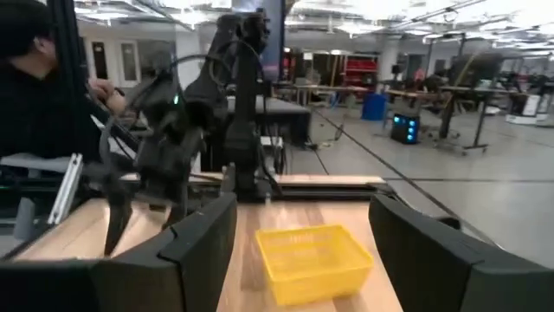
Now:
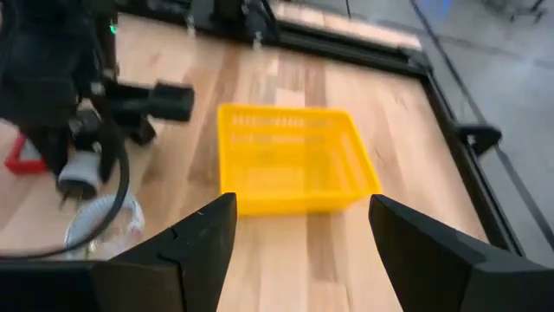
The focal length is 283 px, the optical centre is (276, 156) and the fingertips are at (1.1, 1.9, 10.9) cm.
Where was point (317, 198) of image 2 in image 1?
[333, 274]
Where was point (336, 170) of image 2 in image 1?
[343, 262]
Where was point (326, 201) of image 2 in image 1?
[343, 281]
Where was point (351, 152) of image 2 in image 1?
[349, 247]
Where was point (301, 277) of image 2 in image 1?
out of view
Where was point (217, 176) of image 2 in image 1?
[262, 281]
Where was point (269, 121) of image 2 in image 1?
[290, 239]
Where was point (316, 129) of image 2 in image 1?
[322, 240]
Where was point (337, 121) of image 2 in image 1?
[335, 231]
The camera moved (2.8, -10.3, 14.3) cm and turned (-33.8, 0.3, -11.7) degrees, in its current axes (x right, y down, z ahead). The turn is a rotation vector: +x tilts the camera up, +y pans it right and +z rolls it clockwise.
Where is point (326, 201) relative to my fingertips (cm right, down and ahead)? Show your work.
In image 1: (343, 281)
Lens distortion: small
With the camera's turn undone = (343, 281) rotated by (33.8, -0.3, 11.7) degrees = (328, 117)
Shift in y = 117 - 201 = -84 px
Pixels from centre = 117 - 156 = -39 px
Depth = (focal length * move down - pixels from centre * move ahead) / shift = (283 * (-10.3) - (-39) * 14.3) / (-84) = (-2914.9 - (-557.7)) / (-84) = -2357.2 / (-84) = 28.1 cm
Right of the camera = (x - centre x) * depth / focal length = (326 - 276) * 28.1 / 283 = 5.0 cm
Down from the camera = (y - centre y) * depth / focal length = (201 - 156) * 28.1 / 283 = 4.5 cm
From the fingertips = (right, down, depth) - fingertips = (5.0, 4.5, 28.1) - (1.1, 1.9, 10.9) = (3.9, 2.6, 17.2) cm
Between the fingers? no
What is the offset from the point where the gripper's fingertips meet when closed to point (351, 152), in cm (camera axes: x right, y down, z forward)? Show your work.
In image 1: (349, 247)
Lens distortion: small
With the camera's turn undone = (349, 247) rotated by (33.8, -0.3, 11.7) degrees = (343, 89)
Shift in y = 89 - 152 = -63 px
Pixels from centre = 89 - 156 = -67 px
Depth = (focal length * move down - pixels from centre * move ahead) / shift = (283 * (-10.3) - (-67) * 14.3) / (-63) = (-2914.9 - (-958.1)) / (-63) = -1956.8 / (-63) = 31.1 cm
Right of the camera = (x - centre x) * depth / focal length = (351 - 276) * 31.1 / 283 = 8.2 cm
Down from the camera = (y - centre y) * depth / focal length = (152 - 156) * 31.1 / 283 = -0.4 cm
From the fingertips = (right, down, depth) - fingertips = (8.2, -0.4, 31.1) - (1.1, 1.9, 10.9) = (7.1, -2.3, 20.2) cm
Between the fingers? no
